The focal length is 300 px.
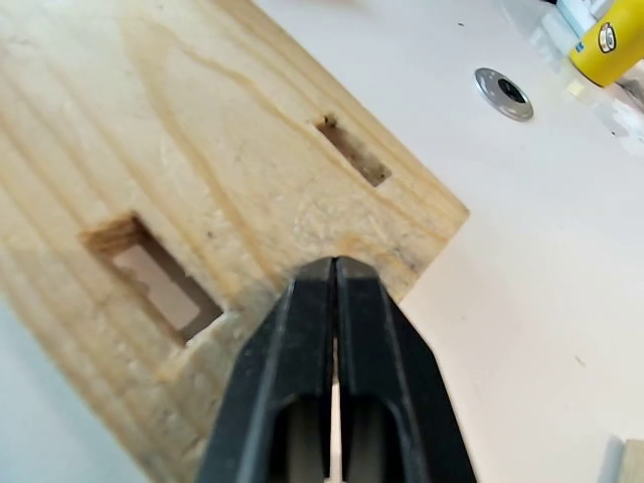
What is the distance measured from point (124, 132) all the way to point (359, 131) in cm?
8.8

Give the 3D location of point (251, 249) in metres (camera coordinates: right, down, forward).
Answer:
(-0.024, -0.003, 0.098)

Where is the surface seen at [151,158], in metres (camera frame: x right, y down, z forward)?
(-0.057, -0.032, 0.101)

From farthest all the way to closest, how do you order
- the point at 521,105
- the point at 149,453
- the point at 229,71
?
the point at 521,105, the point at 229,71, the point at 149,453

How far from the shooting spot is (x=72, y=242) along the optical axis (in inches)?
3.35

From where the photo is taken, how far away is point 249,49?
0.130 m

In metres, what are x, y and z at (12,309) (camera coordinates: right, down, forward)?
(-0.079, 0.013, 0.076)

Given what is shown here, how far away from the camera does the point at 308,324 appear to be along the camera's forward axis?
6.7cm

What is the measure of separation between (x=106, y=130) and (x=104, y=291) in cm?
5.5

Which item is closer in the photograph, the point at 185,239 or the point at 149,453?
the point at 149,453

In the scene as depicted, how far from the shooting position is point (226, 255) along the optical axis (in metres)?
0.095

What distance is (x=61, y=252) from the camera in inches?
3.28

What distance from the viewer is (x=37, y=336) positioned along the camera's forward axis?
7.5cm

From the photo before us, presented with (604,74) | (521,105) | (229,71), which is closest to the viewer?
(229,71)

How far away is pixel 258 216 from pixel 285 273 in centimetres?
2.2

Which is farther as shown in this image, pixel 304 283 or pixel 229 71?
pixel 229 71

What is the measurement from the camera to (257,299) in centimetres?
9.2

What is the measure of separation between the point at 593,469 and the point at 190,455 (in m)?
0.160

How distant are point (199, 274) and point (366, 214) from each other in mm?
62

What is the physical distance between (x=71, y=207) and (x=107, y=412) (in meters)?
0.057

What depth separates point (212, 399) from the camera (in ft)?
0.245

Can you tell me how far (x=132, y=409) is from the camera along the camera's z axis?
7.4cm
